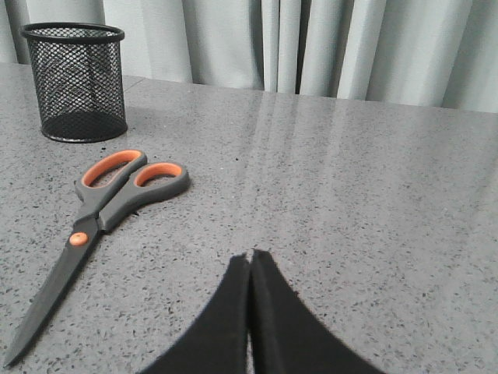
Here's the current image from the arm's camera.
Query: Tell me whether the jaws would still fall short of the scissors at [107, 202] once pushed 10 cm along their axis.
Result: Yep.
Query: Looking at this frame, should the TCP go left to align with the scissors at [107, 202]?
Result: Yep.
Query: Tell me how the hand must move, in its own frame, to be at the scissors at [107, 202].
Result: Left by 9.8 cm, down by 3.8 cm and forward by 14.5 cm.
